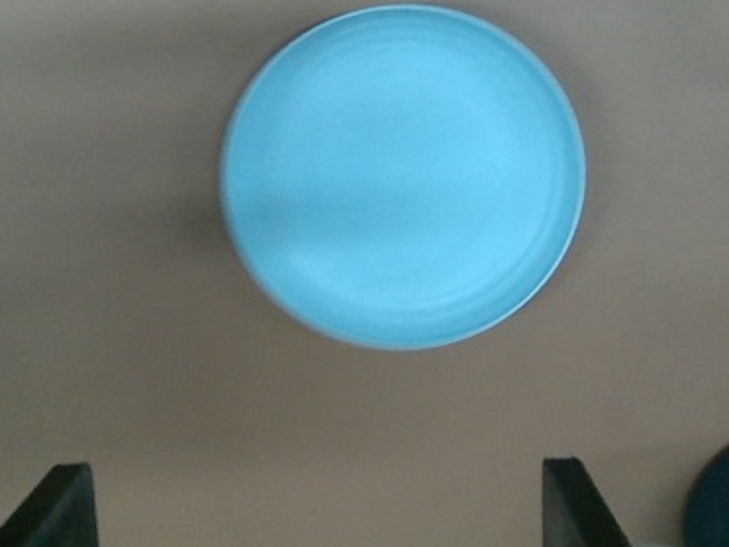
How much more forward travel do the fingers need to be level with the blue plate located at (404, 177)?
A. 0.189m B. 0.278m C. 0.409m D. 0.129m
B
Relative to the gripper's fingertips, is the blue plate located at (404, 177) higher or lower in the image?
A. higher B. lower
A
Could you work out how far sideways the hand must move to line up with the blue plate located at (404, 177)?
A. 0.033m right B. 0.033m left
A
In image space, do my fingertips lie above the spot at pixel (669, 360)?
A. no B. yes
A
